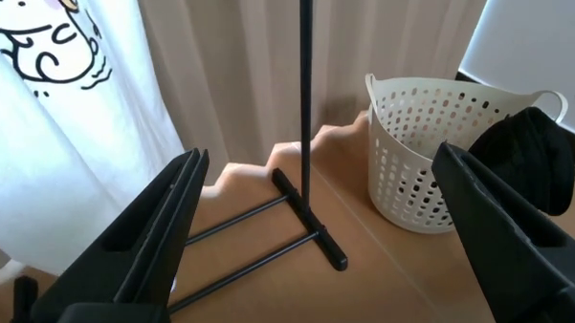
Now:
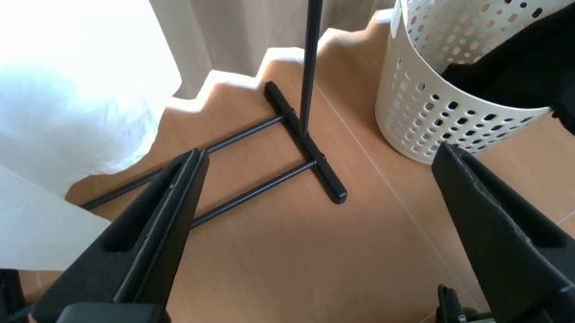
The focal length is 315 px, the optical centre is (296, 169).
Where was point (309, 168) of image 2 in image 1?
[312, 239]
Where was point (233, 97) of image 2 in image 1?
[246, 184]
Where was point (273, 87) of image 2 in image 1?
[279, 172]
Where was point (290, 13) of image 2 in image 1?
[291, 115]
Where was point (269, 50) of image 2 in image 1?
[276, 144]
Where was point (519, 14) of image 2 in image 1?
[472, 105]
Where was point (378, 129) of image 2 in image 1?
[372, 204]
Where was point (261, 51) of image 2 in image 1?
[269, 144]
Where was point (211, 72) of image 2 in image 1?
[228, 164]
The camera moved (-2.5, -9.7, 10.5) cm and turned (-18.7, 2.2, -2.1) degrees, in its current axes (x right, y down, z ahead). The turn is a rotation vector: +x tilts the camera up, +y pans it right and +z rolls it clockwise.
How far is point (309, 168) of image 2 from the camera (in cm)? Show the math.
Match in image 1: (312, 239)
Lens distortion: small
With the camera's turn undone = (312, 239) rotated by (18.7, -2.2, 2.1) degrees = (299, 135)
Parallax in y = 135 − 168 = -33 px
Pixels from centre = 135 − 169 = -34 px
Depth = (focal length × move down − pixels from centre × move ahead) ÷ parallax = (315 × (-9.7) − (-34) × 10.5) ÷ (-33) = (-3055.5 − (-357)) ÷ (-33) = -2698.5 ÷ (-33) = 81.8 cm
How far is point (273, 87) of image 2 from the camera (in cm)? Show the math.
Match in image 1: (279, 172)
Lens distortion: small
With the camera's turn undone = (279, 172) rotated by (18.7, -2.2, 2.1) degrees = (267, 65)
Parallax in y = 65 − 87 = -22 px
Pixels from centre = 65 − 169 = -104 px
Depth = (focal length × move down − pixels from centre × move ahead) ÷ parallax = (315 × (-9.7) − (-104) × 10.5) ÷ (-22) = (-3055.5 − (-1092)) ÷ (-22) = -1963.5 ÷ (-22) = 89.2 cm
